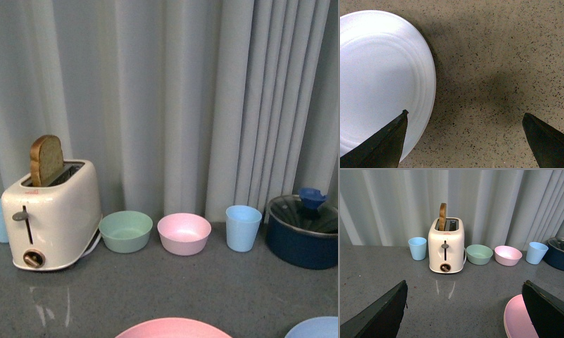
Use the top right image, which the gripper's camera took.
the pale bluish-white plate seen at (378, 80) left/right from fingers:
left 109 millimeters
end effector approach distance the pale bluish-white plate seen at (378, 80):
92 millimeters
